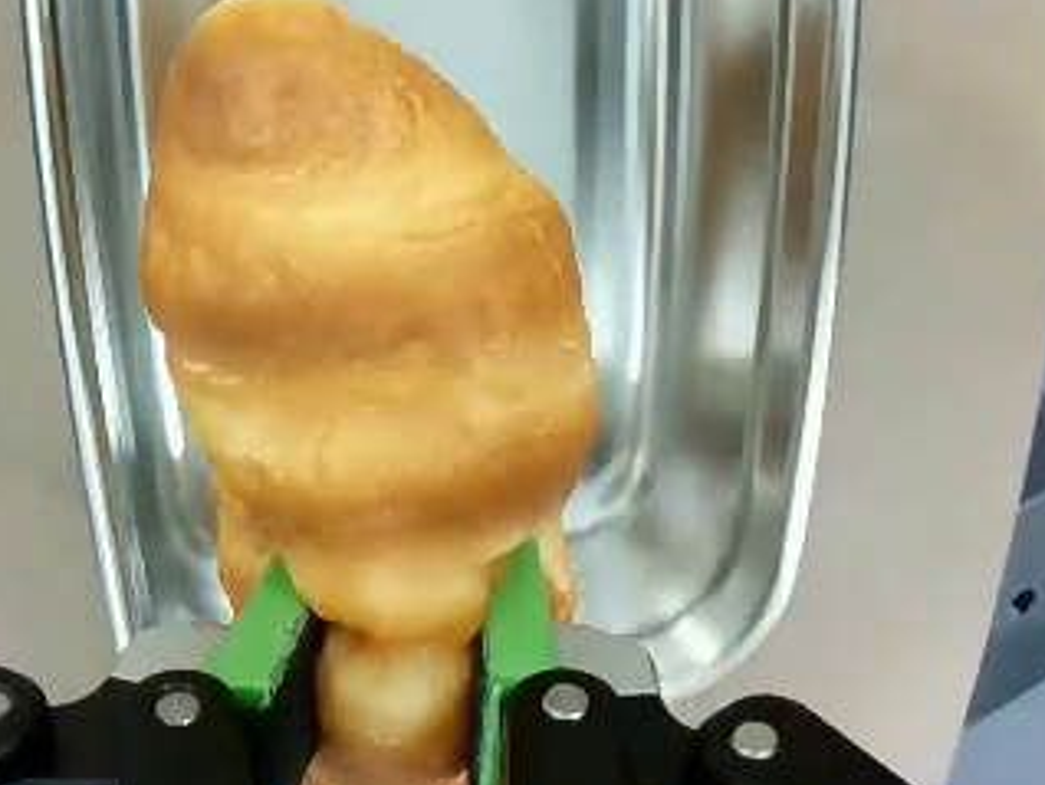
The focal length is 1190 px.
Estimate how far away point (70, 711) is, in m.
0.102
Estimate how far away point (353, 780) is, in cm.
12.6
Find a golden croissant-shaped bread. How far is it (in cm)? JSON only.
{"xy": [359, 280], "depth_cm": 11.2}
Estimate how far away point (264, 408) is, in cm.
11.5
